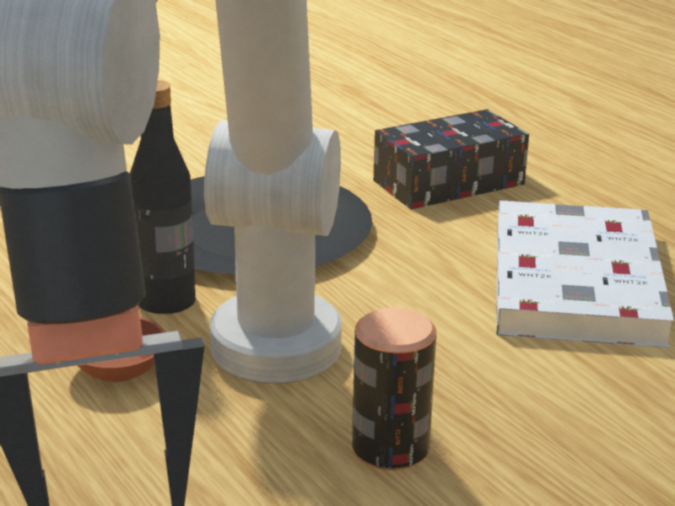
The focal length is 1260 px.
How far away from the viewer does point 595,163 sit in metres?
1.606

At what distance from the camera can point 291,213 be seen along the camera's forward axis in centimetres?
107.9

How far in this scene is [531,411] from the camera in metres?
1.116

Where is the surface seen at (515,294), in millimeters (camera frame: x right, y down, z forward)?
(175, 41, 1240)

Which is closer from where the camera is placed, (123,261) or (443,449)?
(123,261)

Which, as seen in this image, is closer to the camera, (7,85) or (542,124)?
(7,85)

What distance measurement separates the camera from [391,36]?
205.0cm

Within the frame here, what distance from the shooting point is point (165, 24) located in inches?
82.36

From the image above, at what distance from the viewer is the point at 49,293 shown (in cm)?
69.6

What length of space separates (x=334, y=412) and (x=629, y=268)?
1.229 ft

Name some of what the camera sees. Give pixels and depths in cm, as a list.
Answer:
- bottle (164, 212): 120.5 cm
- can (393, 387): 99.6 cm

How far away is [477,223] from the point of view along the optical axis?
1.447 metres

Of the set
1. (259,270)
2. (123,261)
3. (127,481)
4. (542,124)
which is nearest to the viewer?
(123,261)

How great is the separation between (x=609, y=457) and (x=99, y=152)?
0.563 meters

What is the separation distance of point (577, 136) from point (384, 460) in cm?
78.5

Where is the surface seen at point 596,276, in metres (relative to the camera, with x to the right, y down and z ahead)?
(0.263, 0.024, 1.276)

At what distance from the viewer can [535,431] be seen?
3.577 ft

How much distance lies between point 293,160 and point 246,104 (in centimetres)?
6.9
